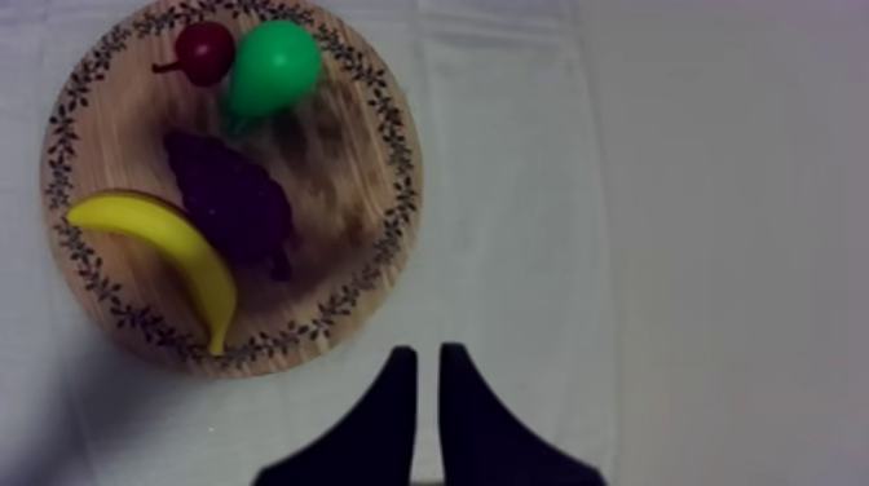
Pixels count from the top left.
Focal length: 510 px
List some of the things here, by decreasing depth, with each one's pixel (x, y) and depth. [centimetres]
1. white cloth: [508, 261], 47.0 cm
2. round wooden board: [348, 160], 39.3 cm
3. yellow banana: [212, 288], 31.5 cm
4. green pear: [276, 65], 31.5 cm
5. purple grape bunch: [233, 200], 30.8 cm
6. red cherry: [204, 52], 30.4 cm

